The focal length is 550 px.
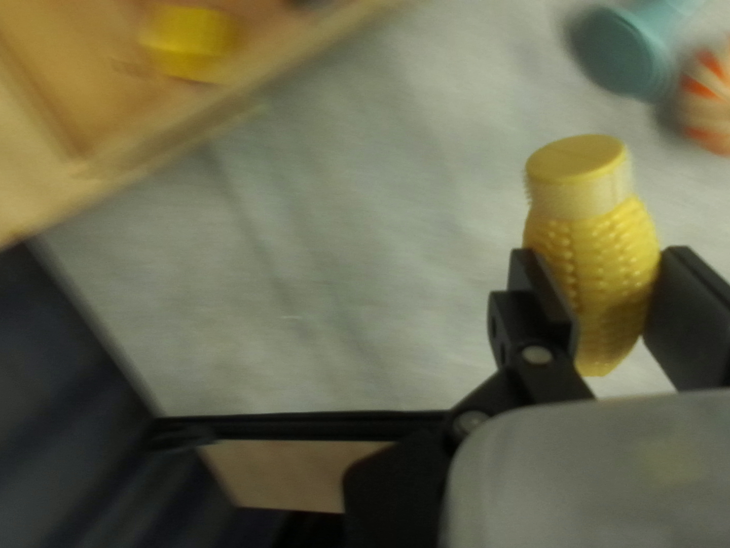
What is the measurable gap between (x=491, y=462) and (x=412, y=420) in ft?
1.406

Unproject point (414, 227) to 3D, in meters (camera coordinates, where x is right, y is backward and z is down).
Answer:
(0.036, -0.388, -0.033)

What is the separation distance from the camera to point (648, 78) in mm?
259

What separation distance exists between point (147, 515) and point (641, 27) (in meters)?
0.758

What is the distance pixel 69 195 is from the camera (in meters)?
0.258

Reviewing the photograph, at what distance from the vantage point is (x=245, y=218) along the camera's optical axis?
43.9 cm

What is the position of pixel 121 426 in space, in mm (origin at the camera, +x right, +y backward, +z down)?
(-305, -712, 192)

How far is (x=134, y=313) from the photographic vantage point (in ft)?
1.820

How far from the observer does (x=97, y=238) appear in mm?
514

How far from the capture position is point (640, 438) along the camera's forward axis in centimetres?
7.3

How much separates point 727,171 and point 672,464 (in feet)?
0.948

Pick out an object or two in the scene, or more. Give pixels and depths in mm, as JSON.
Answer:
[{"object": "toy corn", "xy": [594, 269], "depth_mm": 139}]

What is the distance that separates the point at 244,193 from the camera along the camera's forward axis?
1.394 ft

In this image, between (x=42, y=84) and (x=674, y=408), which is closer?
(x=674, y=408)

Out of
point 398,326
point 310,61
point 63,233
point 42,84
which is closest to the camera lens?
point 42,84

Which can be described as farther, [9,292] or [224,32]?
[9,292]

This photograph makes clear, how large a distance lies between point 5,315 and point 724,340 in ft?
2.256

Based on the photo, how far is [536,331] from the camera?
128 millimetres
